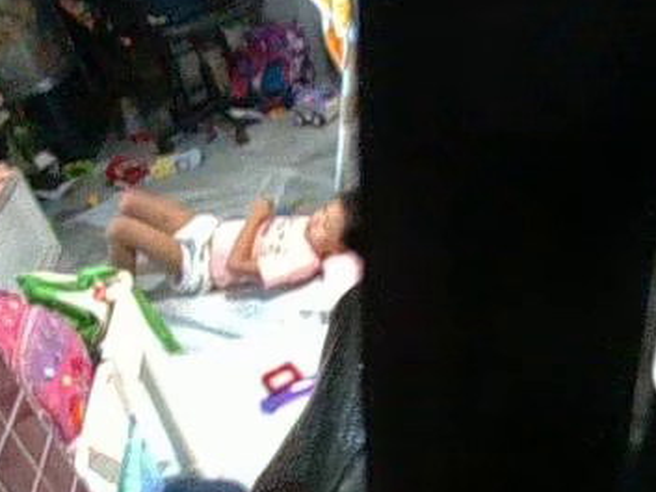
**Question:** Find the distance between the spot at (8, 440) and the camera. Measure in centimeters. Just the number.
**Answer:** 61.4

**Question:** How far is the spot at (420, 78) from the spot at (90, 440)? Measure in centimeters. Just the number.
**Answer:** 89.9

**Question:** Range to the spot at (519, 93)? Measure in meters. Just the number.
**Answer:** 0.048

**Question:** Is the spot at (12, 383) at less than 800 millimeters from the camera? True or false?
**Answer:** True

